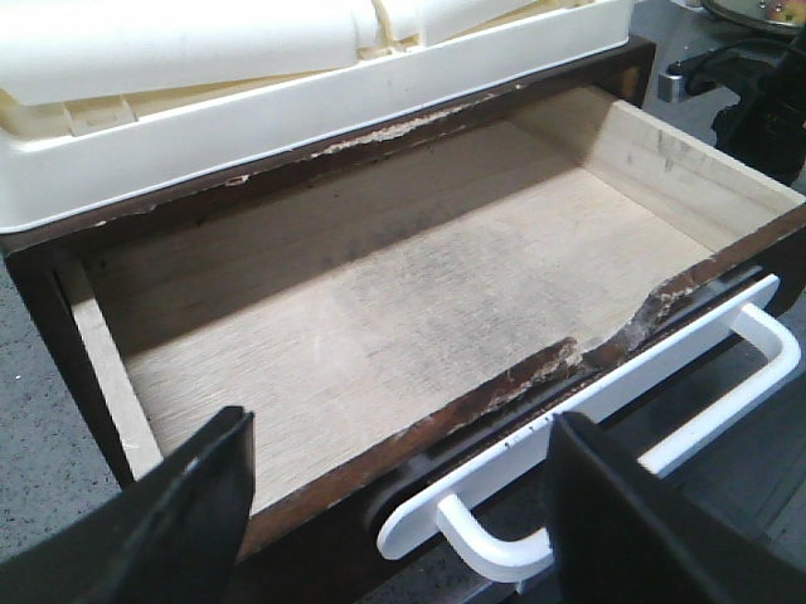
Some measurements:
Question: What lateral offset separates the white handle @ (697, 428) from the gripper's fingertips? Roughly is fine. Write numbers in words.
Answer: ten centimetres right

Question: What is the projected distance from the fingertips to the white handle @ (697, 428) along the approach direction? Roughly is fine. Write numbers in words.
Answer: nine centimetres

